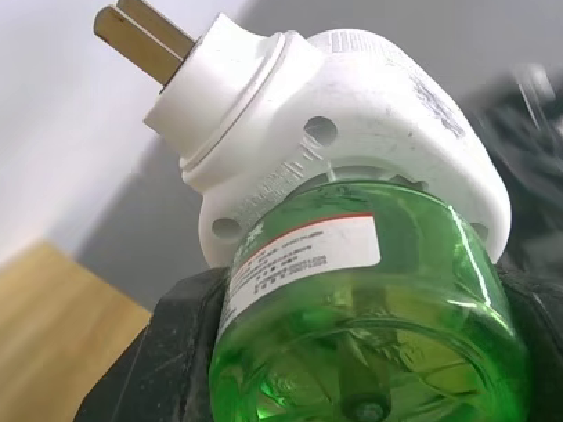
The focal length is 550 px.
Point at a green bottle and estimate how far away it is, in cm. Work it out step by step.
Position in the image: (372, 350)
Edges: (216, 339), (522, 339)
Size in the image = 522 − 216 = 306 px
Physical size ≈ 3.8 cm
Depth = focal length × physical size ÷ size in the image = 550 × 3.8 ÷ 306 = 6.8 cm
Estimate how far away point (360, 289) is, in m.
0.064
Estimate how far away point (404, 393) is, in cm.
7.1
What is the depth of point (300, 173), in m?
0.091
